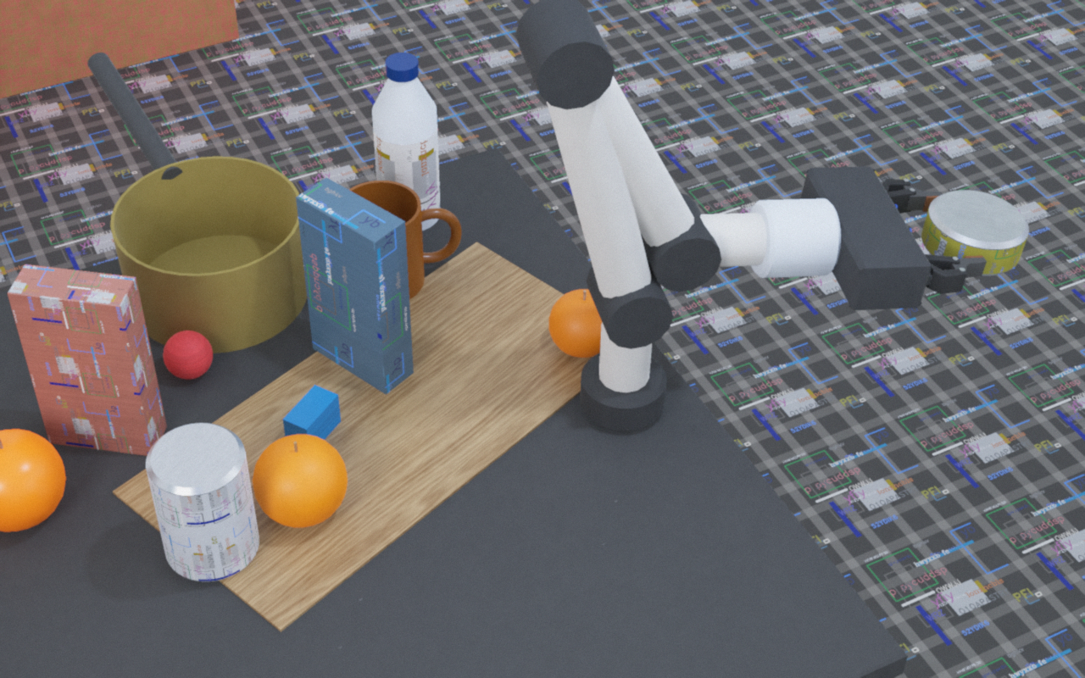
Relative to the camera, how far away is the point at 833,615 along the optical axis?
1271 mm

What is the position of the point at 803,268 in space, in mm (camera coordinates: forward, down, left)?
(1347, -58, -215)

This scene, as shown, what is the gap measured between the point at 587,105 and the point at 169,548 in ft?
1.539

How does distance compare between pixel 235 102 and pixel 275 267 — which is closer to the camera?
pixel 275 267

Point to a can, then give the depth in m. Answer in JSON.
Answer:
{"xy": [976, 229], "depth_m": 1.371}

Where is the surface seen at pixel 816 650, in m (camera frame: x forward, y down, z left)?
(1.247, 0.237, -0.209)

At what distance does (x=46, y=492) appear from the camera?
1289 mm

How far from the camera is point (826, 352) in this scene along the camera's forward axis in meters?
2.781

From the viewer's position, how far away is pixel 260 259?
1424 mm

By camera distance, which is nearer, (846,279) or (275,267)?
(846,279)

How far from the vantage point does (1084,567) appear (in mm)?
2449

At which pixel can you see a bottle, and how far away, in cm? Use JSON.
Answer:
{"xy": [407, 132], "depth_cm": 152.0}

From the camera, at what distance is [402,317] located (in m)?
1.398

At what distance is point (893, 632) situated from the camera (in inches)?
92.79

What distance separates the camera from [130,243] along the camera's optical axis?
1512 mm

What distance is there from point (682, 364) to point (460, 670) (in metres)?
1.566

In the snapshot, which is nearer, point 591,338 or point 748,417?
point 591,338

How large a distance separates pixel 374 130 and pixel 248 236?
6.51 inches

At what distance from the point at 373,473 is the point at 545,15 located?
0.427m
